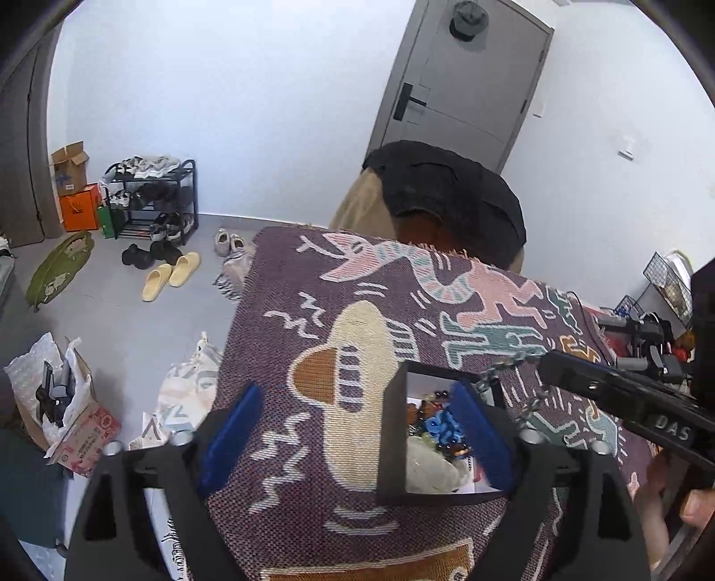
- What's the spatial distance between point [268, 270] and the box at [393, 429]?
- 25.0 cm
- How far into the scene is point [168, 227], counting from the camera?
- 132.4 cm
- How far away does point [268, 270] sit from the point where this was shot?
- 34.5 cm
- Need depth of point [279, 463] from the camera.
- 19.2 cm
